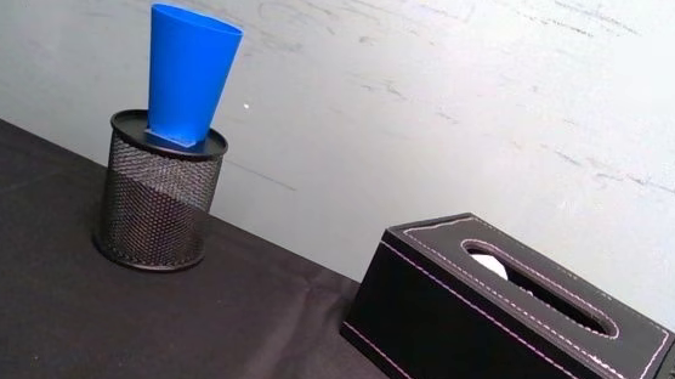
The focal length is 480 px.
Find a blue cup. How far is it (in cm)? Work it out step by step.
Pixel: (193, 44)
Edge pixels: (150, 65), (221, 90)
Apparent span = sqrt((221 - 150)**2 + (90 - 65)**2) = 75 px
Actual span ~ 5.1 cm
Depth = focal length * actual span / apparent span = 480 * 5.1 / 75 = 32.6 cm
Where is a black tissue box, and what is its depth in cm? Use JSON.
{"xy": [557, 366], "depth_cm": 26.0}
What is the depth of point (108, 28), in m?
0.72
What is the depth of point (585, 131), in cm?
55.8
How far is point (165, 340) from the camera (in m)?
0.31
